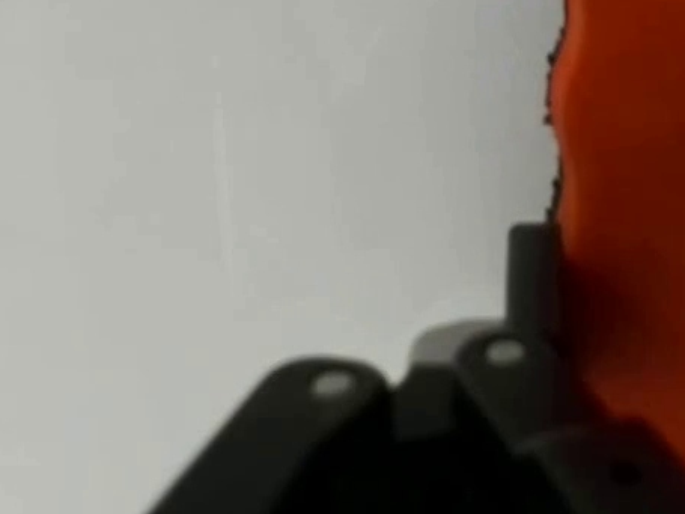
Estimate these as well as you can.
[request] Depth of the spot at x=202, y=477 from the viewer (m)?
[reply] 0.107
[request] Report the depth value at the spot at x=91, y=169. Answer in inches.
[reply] 8.6
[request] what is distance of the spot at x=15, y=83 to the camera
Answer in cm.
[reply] 21.3
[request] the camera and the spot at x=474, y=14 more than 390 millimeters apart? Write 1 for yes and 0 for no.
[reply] 0
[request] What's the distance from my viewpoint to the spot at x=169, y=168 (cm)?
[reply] 21.4
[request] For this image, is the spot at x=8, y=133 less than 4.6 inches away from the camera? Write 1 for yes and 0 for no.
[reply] 0
